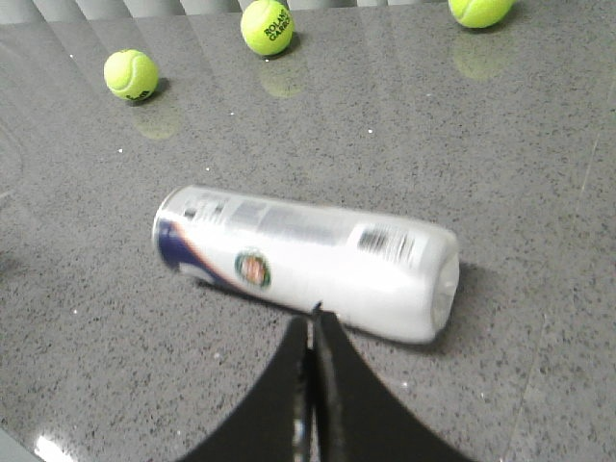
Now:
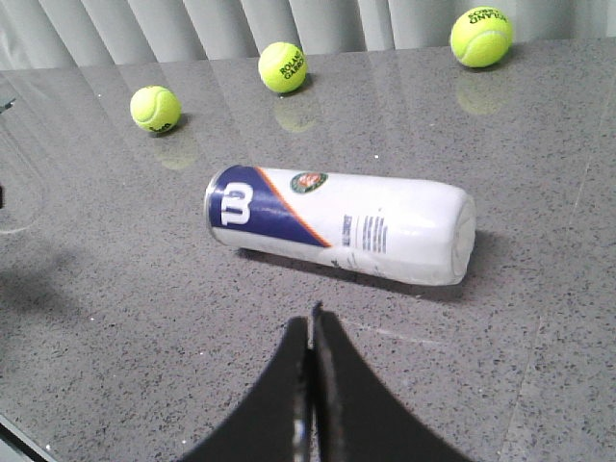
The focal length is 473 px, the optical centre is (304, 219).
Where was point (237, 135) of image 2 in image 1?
[220, 104]
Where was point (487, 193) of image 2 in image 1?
[488, 175]
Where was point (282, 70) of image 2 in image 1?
[267, 31]
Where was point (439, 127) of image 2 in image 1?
[436, 98]
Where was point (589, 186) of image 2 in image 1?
[596, 168]
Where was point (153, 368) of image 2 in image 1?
[141, 368]
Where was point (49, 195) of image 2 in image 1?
[23, 172]
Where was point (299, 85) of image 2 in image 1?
[286, 46]
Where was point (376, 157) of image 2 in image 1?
[370, 132]
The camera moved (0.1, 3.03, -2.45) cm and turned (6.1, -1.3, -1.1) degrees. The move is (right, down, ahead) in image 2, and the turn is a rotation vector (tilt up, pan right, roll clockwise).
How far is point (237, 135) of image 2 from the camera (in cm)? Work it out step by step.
In image 1: (220, 104)
Lens distortion: small
Without the rotation = (220, 104) rotated by (-6.1, 1.3, 1.1) degrees = (234, 155)
Parallax in y = 155 - 135 = 20 px
Pixels from centre = 155 - 219 = -64 px
Depth = (focal length * move down - pixels from centre * move ahead) / parallax = (473 * 3.03 - (-64) * (-2.45)) / 20 = (1433.19 - 156.8) / 20 = 1276.39 / 20 = 63.8 cm
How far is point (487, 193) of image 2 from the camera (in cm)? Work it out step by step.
In image 1: (488, 175)
Lens distortion: small
Without the rotation = (488, 175) rotated by (-6.1, 1.3, 1.1) degrees = (500, 229)
Parallax in y = 229 - 193 = 36 px
Pixels from centre = 229 - 219 = 10 px
Depth = (focal length * move down - pixels from centre * move ahead) / parallax = (473 * 3.03 - 10 * (-2.45)) / 36 = (1433.19 - (-24.5)) / 36 = 1457.69 / 36 = 40.5 cm
